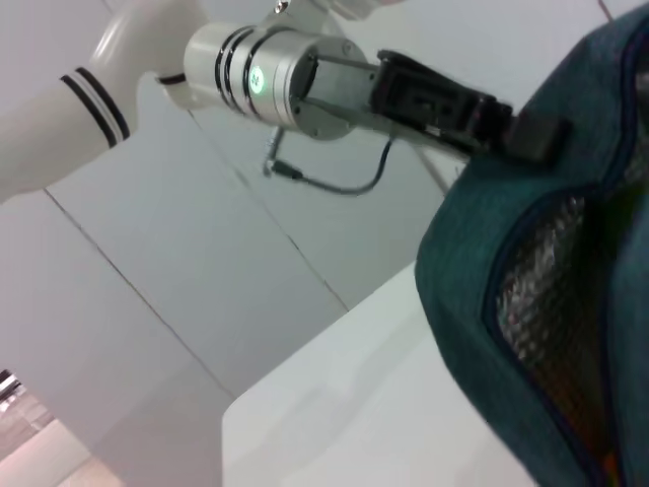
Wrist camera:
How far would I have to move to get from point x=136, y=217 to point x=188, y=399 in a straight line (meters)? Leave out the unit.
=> 0.48
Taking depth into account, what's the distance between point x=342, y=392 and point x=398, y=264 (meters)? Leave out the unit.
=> 0.96
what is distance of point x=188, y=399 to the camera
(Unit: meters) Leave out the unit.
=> 1.56
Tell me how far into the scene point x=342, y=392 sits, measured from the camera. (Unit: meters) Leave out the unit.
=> 0.59
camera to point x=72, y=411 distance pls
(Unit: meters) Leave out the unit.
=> 1.54
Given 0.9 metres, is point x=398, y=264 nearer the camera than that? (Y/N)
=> N
